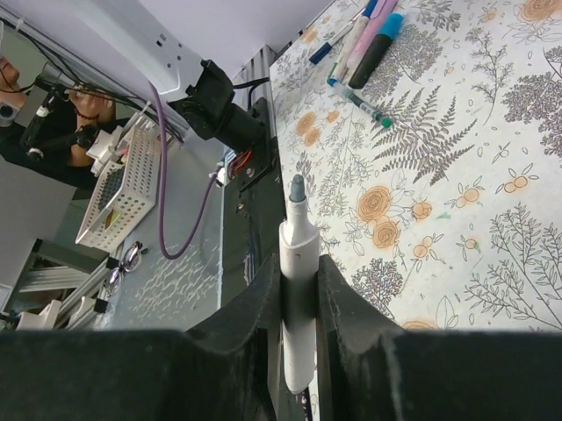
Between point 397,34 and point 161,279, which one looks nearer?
point 397,34

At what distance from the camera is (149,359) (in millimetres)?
33

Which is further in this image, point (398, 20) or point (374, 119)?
point (398, 20)

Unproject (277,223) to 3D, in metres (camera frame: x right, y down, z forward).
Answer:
(-0.003, 0.016, 0.481)

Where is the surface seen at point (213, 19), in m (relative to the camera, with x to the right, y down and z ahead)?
(-0.136, -0.390, 0.786)

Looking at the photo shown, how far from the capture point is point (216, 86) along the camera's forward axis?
541mm

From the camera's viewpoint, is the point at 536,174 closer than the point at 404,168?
Yes

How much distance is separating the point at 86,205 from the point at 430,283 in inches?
104.61

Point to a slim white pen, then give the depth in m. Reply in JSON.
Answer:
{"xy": [299, 238], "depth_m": 0.113}

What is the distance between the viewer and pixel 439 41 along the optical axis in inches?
16.28

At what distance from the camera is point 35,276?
229.3 centimetres

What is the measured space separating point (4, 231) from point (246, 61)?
6.361ft

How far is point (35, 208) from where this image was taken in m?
2.261

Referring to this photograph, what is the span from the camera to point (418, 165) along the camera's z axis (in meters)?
0.355

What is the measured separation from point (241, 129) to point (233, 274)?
228 mm

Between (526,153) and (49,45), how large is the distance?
34.34 inches

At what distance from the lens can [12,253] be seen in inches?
83.16

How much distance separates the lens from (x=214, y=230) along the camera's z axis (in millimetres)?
595
